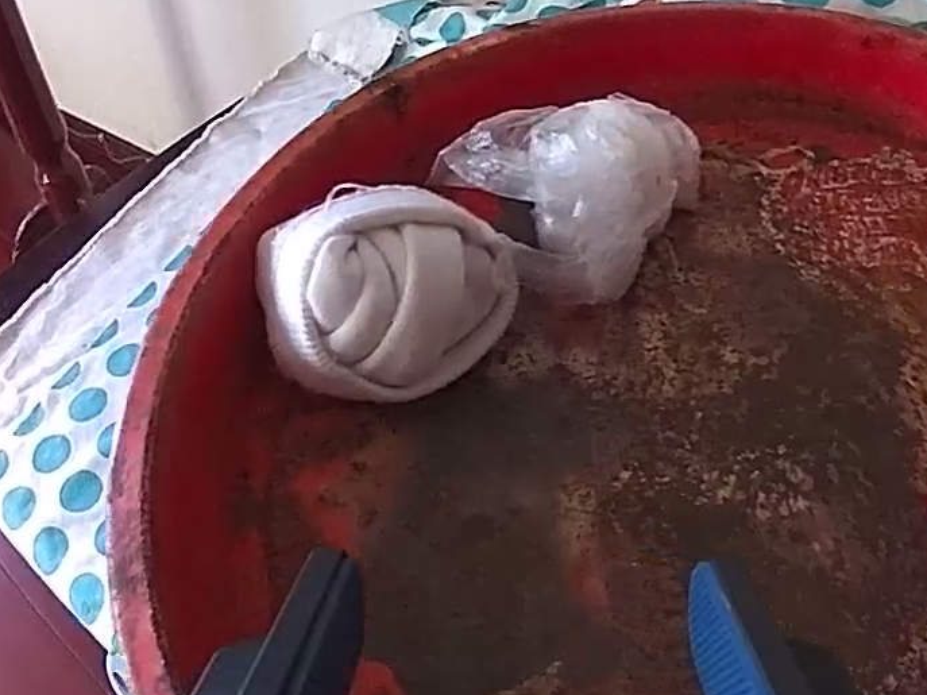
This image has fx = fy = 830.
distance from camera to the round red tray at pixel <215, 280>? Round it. 19cm
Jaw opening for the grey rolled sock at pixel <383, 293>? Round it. 6cm
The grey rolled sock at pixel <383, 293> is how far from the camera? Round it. 18cm
